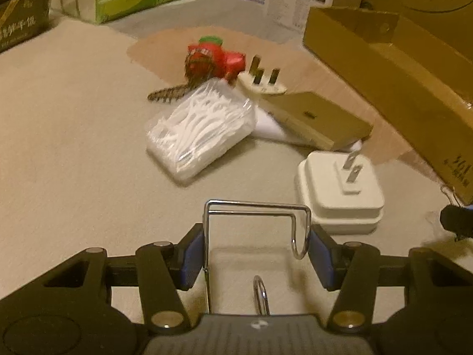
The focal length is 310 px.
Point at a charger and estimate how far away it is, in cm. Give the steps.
Location: (337, 185)
Endpoints: (297, 192), (382, 192)
Size in pixels = 382 − 297 = 85 px
Real size ≈ 6.5 cm
Depth = focal length × real size / size in pixels = 310 × 6.5 / 85 = 23.7 cm
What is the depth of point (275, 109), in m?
0.282
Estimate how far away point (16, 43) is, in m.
0.389
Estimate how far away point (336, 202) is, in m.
0.210
